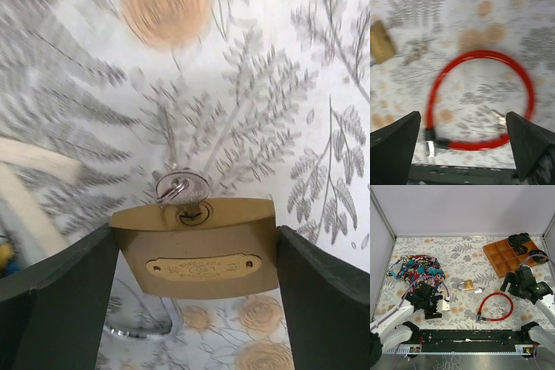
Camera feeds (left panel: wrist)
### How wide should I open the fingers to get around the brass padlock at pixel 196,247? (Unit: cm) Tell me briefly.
6.4 cm or so.

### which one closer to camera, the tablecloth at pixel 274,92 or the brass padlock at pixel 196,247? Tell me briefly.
That's the brass padlock.

